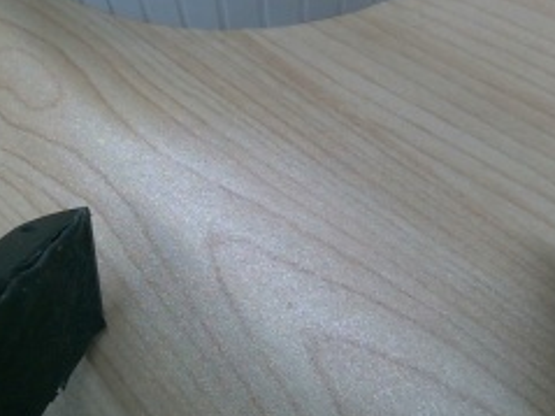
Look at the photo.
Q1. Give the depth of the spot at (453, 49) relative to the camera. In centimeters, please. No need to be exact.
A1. 12

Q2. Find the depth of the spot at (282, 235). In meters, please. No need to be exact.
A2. 0.10

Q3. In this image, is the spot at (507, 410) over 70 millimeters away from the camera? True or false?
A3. True.

